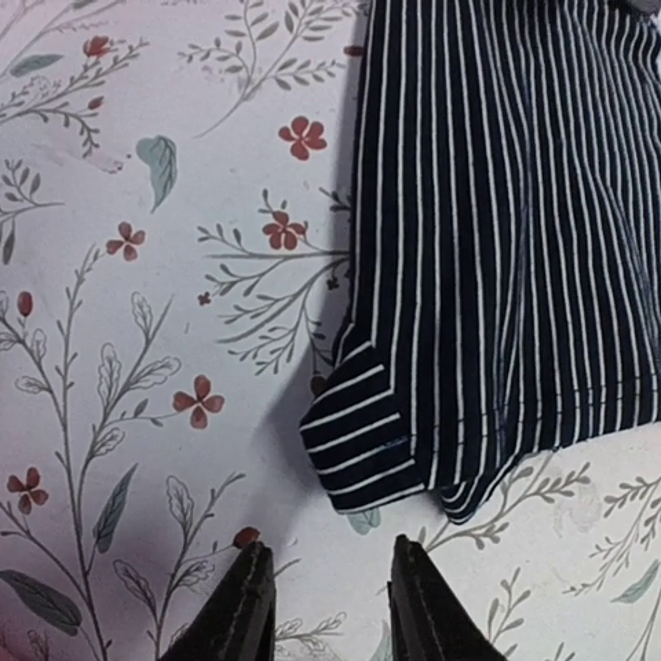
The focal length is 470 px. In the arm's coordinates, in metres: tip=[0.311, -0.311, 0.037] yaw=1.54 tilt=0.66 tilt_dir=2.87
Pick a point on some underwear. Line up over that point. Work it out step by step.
Underwear: pixel (536, 309)
Spot straight below the gripper: (311, 524)
Error right in the picture ≈ 0.074 m
Error up in the picture ≈ 0.065 m
Picture right, in the arm's axes = (cos(yaw), sin(yaw)) = (cos(1.54), sin(1.54)) = (0.031, 1.000)
Picture up, in the arm's axes = (-sin(yaw), cos(yaw)) = (-1.000, 0.031)
Move = error right × picture right + error up × picture up = 0.074 × (0.031, 1.000) + 0.065 × (-1.000, 0.031) = (-0.063, 0.076) m
New position = tip + move = (0.311, -0.311) + (-0.063, 0.076) = (0.248, -0.235) m
Distance to move = √((-0.063)² + 0.076²) = 0.099 m
Lined up already (within 0.02 m)? 0.099 ≥ 0.02, so no
